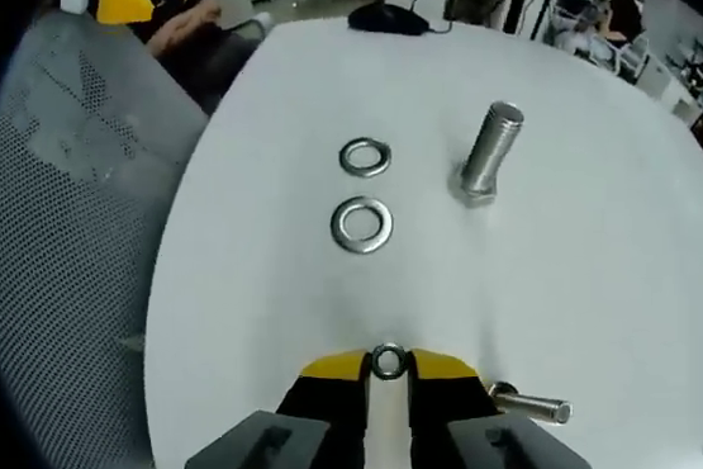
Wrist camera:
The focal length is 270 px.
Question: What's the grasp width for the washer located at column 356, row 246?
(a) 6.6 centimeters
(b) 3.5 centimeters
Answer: b

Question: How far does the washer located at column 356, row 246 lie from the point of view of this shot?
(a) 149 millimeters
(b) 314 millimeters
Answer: a

